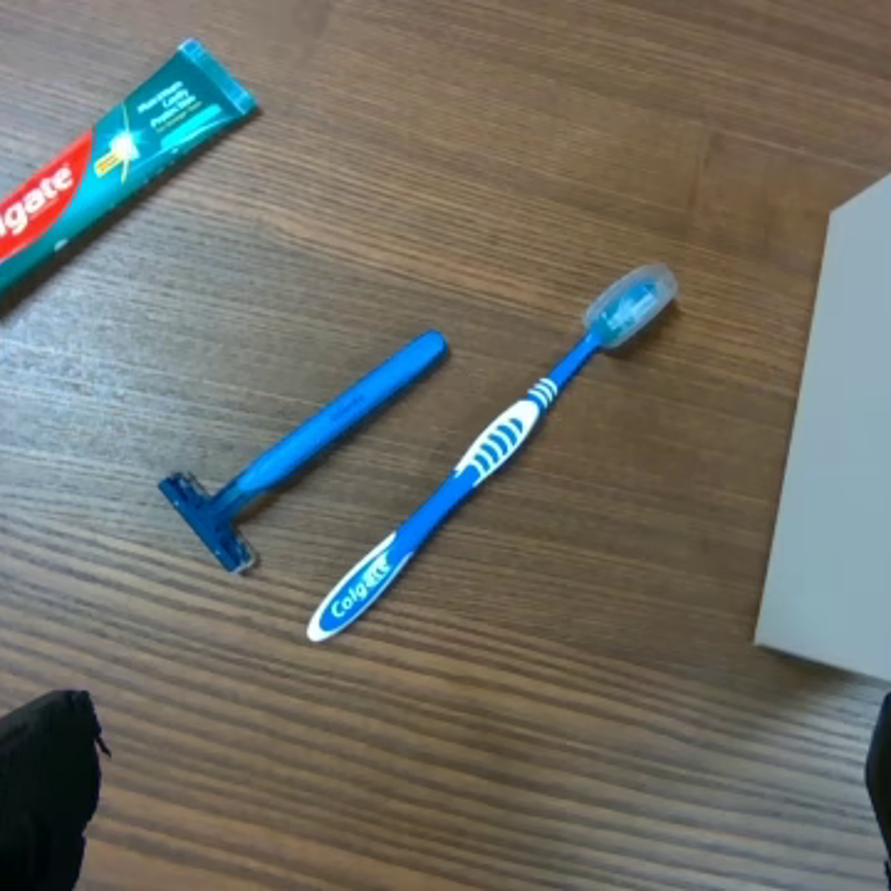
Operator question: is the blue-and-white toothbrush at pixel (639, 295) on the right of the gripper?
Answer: yes
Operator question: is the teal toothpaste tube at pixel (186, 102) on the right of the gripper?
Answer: no
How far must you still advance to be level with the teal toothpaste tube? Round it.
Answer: roughly 25 centimetres
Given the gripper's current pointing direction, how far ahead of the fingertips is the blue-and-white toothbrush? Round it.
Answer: roughly 23 centimetres
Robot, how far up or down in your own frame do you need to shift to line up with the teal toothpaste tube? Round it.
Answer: 6 centimetres up
